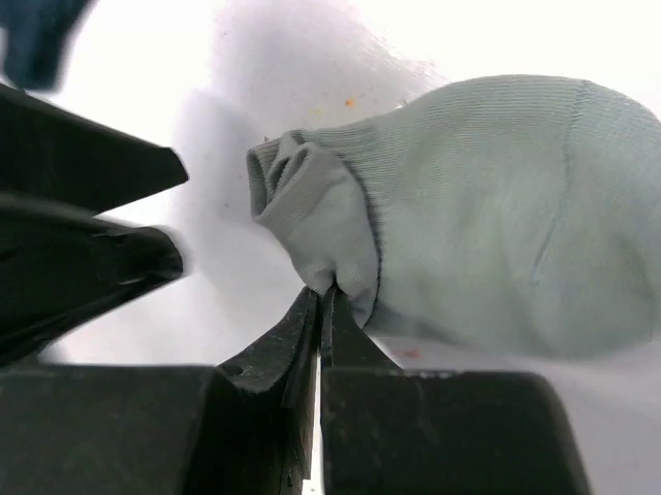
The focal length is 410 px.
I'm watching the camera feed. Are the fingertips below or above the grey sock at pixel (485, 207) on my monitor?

The fingertips appear below the grey sock at pixel (485, 207) in the 2D image.

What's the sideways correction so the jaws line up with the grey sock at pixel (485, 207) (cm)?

Close to 4.8 cm right.

